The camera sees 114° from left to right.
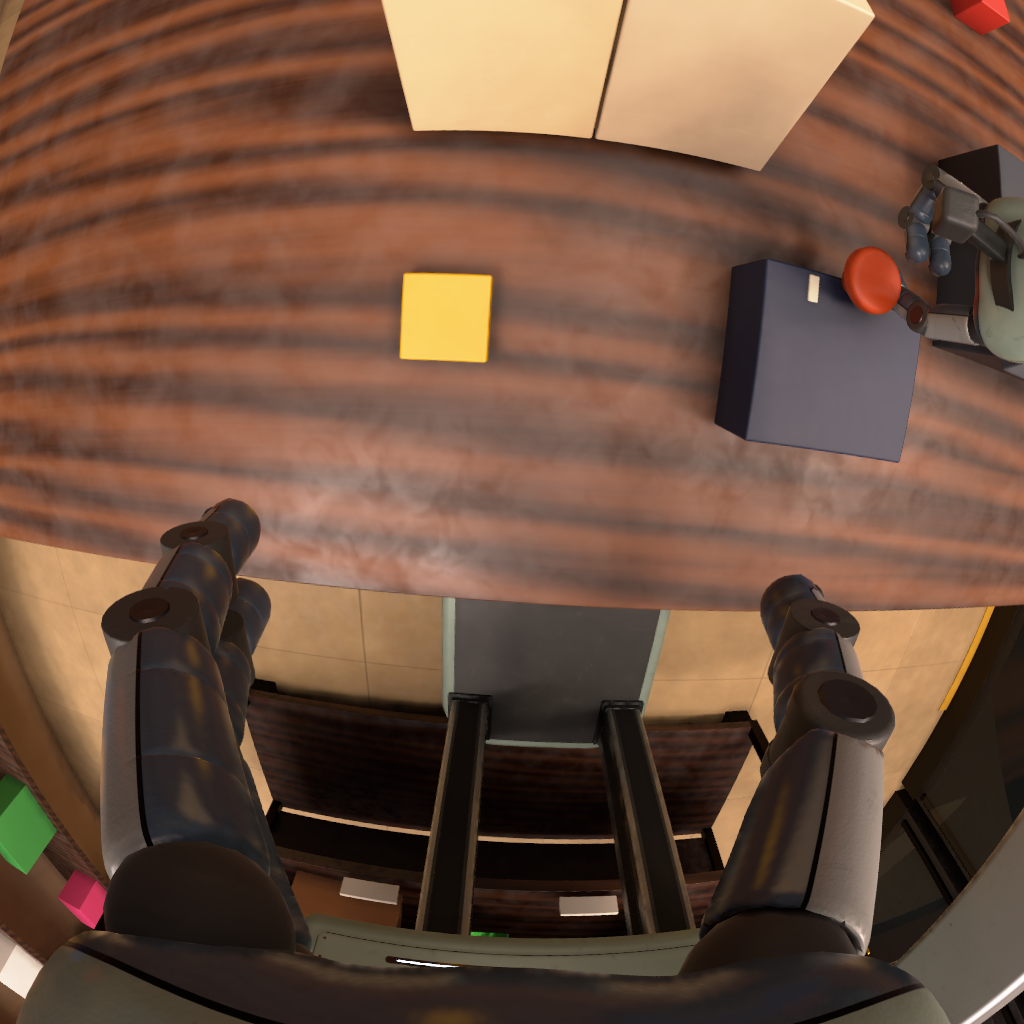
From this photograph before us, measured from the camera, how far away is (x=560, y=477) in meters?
0.381

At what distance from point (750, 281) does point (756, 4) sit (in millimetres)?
182

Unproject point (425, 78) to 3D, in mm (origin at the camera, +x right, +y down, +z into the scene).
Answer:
(-50, -252, 223)

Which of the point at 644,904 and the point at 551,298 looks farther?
the point at 644,904

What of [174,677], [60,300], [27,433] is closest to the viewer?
[174,677]

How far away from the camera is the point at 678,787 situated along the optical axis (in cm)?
145.5

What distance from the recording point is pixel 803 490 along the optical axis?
380 millimetres

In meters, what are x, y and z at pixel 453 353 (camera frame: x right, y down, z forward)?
(-0.039, -0.106, 0.333)

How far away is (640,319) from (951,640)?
6.432 feet

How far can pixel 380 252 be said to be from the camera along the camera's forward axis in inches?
12.82

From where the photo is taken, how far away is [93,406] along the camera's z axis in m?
0.361

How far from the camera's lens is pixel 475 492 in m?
0.386

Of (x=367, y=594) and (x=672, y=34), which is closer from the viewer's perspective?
(x=672, y=34)

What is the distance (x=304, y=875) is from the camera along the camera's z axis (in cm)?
87.1

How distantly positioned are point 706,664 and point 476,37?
150.8 centimetres

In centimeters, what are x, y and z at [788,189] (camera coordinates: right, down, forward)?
(20.9, -24.4, 29.9)

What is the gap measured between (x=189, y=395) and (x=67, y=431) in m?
0.171

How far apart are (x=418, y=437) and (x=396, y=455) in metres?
0.022

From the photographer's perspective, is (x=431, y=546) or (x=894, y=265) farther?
(x=431, y=546)

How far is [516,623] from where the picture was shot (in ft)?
3.437

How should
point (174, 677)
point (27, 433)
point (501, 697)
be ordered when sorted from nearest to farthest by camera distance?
1. point (174, 677)
2. point (27, 433)
3. point (501, 697)

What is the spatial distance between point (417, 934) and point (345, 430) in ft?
1.534

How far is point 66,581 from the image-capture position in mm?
1358
